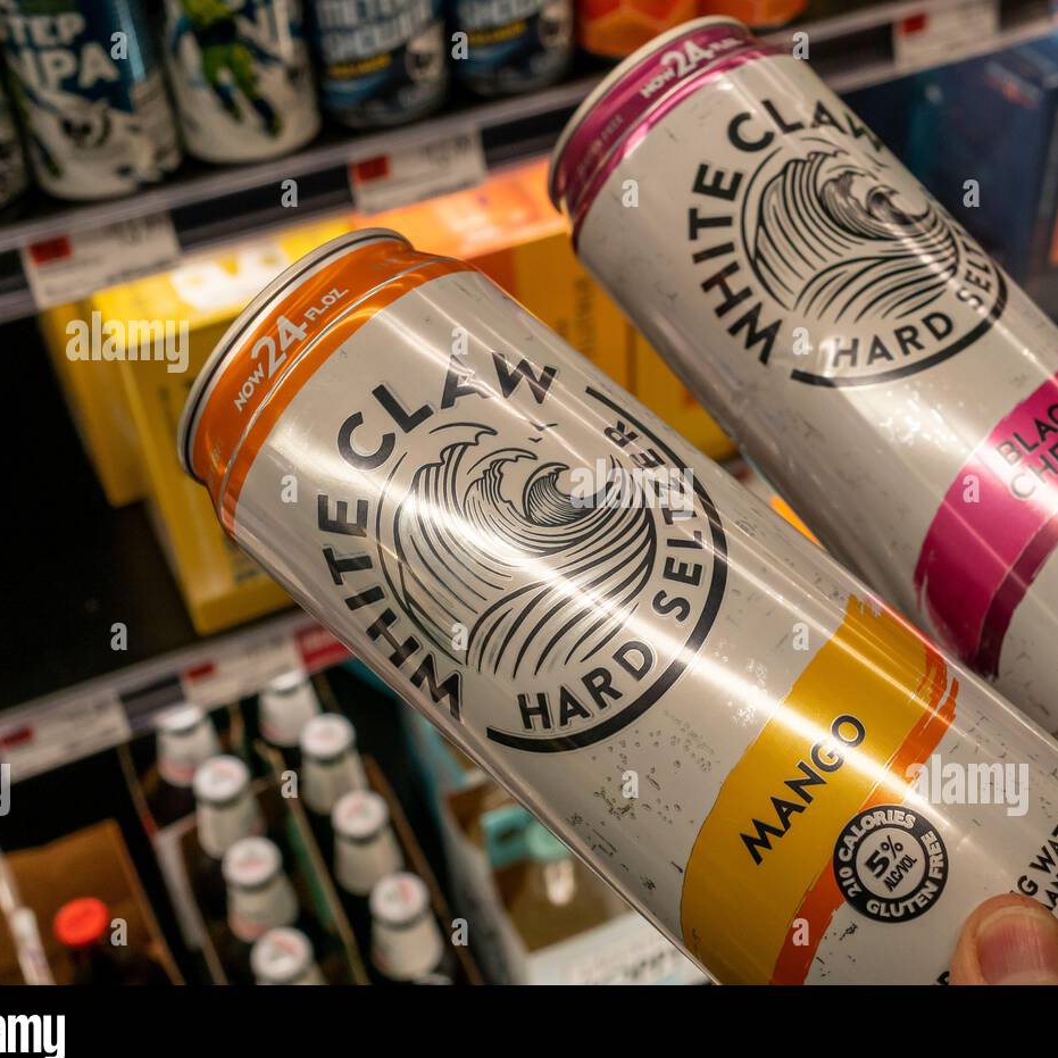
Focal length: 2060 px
| the beer can at pixel (644, 635) distance from viewpoint | 36.3 centimetres |
| the can lid at pixel (247, 324) distance to camera | 38.6 centimetres |
| the can lid at pixel (247, 324) long side | 5.5 centimetres |
